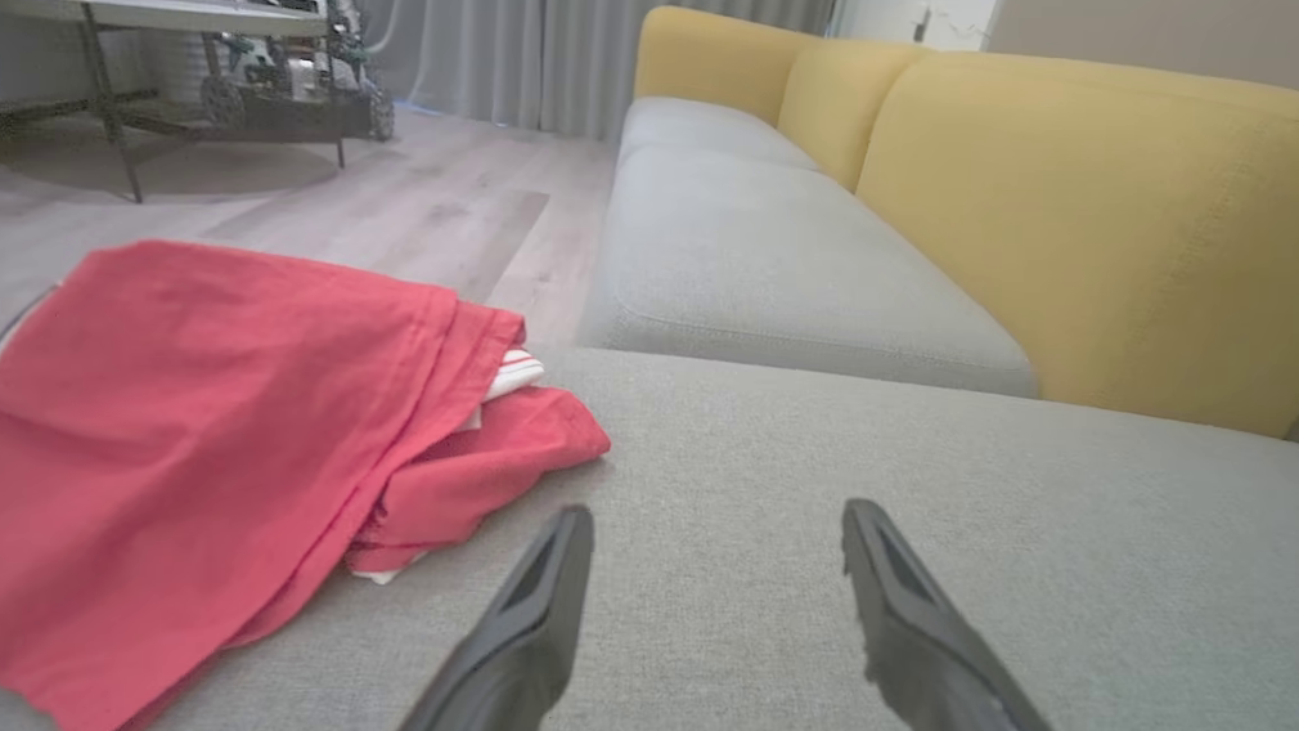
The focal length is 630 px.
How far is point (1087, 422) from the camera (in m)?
0.517
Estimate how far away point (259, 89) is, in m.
2.008
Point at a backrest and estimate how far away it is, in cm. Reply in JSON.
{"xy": [1168, 215], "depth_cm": 64.0}
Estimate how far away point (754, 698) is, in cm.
25.6
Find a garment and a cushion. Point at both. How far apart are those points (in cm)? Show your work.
Garment: at (230, 389), depth ≈ 24.3 cm
Cushion: at (756, 273), depth ≈ 75.1 cm
Difference across the image ≈ 29.3 cm
Depth difference = 75.1 − 24.3 = 50.8 cm
Distance = √(difference across the image² + depth difference²) = √(29.3² + 50.8²) = 58.6 cm
